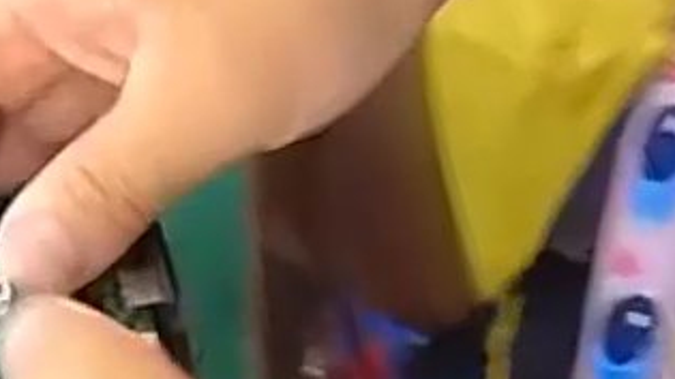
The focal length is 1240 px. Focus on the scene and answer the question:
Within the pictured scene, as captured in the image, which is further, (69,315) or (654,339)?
(654,339)

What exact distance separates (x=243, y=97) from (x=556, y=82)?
32.3cm

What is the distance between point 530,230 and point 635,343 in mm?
230

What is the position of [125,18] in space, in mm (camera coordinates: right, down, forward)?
(-38, -30, 218)

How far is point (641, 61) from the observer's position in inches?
20.41

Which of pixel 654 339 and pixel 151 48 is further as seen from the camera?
pixel 654 339

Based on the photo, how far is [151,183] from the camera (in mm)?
219

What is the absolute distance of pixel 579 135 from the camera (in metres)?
0.524

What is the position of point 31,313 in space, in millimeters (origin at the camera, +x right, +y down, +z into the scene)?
(-52, 21, 208)

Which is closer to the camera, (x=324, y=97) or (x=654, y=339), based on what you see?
(x=324, y=97)

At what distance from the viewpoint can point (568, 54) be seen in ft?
1.687

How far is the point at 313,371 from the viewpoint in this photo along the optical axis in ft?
1.724

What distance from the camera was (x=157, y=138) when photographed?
0.216 m

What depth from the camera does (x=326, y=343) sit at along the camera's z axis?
1.732 ft

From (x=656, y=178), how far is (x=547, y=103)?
0.209 m

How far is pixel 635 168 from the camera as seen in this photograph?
0.321m

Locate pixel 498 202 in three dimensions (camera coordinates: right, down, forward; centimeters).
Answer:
(6.7, 0.5, 52.7)

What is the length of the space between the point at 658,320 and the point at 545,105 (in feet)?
0.767

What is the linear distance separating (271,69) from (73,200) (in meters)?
0.043

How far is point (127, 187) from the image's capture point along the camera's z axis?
0.219 m

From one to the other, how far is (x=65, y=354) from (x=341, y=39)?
0.236 ft
